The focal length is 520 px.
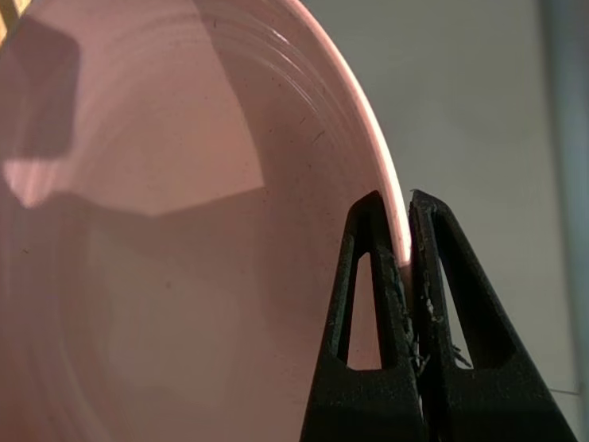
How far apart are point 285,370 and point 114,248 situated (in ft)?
0.271

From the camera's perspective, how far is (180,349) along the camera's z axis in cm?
19.6

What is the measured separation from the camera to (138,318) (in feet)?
0.669

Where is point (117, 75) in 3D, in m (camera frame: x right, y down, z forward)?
(-0.059, -0.049, 0.185)

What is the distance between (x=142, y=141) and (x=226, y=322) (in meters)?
0.069

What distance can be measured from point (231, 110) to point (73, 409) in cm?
13.4

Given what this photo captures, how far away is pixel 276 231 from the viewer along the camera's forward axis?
0.541 feet

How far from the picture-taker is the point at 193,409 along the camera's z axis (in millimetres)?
191

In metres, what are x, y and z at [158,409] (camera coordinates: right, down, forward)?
(-0.050, 0.071, 0.199)

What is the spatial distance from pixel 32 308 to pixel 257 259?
0.101 m

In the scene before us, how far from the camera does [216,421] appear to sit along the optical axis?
7.29 inches

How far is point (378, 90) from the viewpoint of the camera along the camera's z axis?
0.371 m

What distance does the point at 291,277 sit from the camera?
16.4cm

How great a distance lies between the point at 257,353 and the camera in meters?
0.177

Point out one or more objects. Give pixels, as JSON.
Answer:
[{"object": "pink plate", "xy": [156, 245]}]
